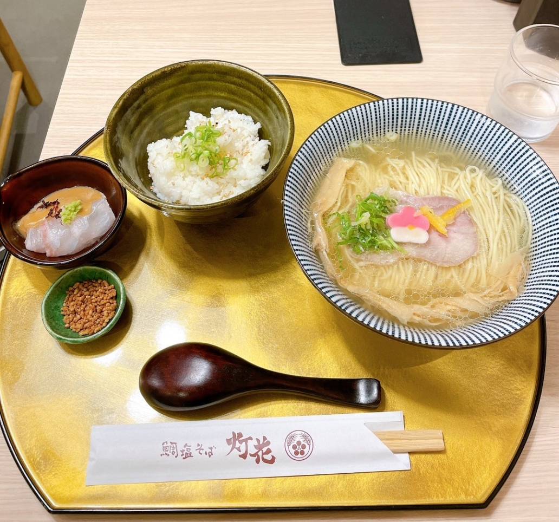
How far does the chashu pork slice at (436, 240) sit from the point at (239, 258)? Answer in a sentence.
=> It's about 14.1 cm.
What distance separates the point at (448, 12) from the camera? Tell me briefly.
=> 61.3 cm, roughly.
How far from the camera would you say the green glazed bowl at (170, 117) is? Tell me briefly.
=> Approximately 49.3 cm.
